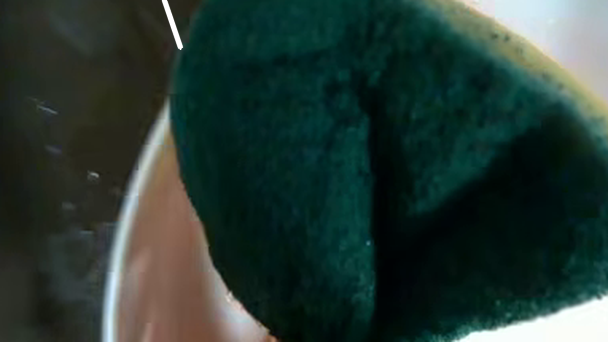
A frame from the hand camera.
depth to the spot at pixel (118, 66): 3.8 in
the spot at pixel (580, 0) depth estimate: 4.4 in
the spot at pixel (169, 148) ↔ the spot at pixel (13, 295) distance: 1.7 in
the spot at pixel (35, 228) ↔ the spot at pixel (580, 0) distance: 4.9 in
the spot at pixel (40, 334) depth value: 4.3 in
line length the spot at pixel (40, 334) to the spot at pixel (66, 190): 1.2 in
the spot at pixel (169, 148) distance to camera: 4.1 in
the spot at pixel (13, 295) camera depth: 4.2 in
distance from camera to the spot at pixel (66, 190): 4.0 in
